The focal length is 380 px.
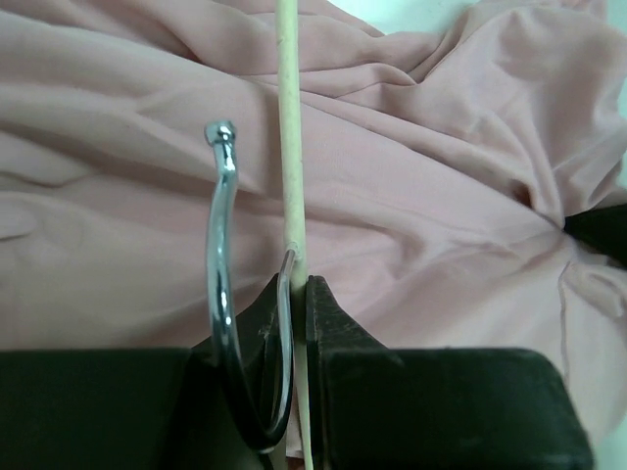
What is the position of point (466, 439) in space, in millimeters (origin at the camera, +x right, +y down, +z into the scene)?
(12, 15, 29)

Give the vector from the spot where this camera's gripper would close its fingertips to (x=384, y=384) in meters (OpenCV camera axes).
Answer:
(0.012, -0.004, -0.117)

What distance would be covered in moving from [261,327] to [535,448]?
0.069 m

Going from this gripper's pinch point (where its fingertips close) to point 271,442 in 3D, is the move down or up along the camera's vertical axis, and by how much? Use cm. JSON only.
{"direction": "down", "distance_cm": 2.3}

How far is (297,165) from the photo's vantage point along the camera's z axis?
13.7cm

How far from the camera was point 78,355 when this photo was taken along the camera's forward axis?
0.034 metres

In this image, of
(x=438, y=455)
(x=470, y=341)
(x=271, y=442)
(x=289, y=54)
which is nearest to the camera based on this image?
(x=438, y=455)

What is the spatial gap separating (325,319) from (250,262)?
0.065m

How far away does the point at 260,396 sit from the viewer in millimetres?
63

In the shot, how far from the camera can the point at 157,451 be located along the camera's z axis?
0.031m

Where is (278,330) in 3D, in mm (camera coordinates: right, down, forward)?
(-9, 22, 93)

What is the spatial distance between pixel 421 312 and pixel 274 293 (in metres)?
0.101

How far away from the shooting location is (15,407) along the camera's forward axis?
0.031m

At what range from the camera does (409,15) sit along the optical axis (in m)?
0.209

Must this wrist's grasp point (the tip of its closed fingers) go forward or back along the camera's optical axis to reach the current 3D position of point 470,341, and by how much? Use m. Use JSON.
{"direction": "forward", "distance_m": 0.043}

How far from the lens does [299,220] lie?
137 millimetres

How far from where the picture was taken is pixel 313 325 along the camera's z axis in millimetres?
92

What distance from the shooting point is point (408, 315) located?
0.188m

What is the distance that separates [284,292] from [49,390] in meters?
0.089

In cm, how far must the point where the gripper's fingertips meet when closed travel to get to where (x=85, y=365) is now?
11.7

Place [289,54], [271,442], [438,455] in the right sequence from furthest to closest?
[289,54] → [271,442] → [438,455]

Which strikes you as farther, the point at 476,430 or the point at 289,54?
the point at 289,54

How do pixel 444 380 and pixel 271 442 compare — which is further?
pixel 271 442

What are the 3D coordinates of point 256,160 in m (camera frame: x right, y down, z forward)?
(-0.023, -0.031, 0.147)

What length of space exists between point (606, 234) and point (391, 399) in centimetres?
27.7

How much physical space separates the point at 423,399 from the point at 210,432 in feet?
0.090

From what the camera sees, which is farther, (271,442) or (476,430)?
(271,442)
